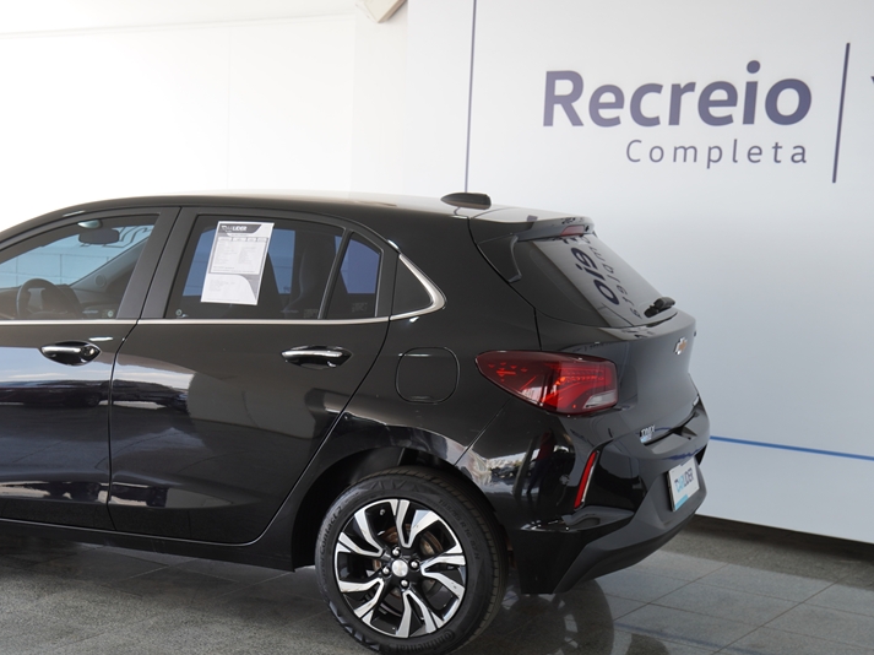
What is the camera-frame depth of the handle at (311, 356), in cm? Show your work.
Edges: (281, 353), (350, 356)
Physical size across the view ≈ 22.1 cm
Apparent size = √((350 − 281)² + (356 − 353)²) = 69 px
Focal length ≈ 1460 px
Depth = focal length × physical size / apparent size = 1460 × 22.1 / 69 = 467.6 cm
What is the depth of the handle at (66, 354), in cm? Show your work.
Edges: (39, 350), (100, 350)
Physical size across the view ≈ 21.2 cm
Apparent size = 100 − 39 = 61 px
Depth = focal length × physical size / apparent size = 1460 × 21.2 / 61 = 507.4 cm
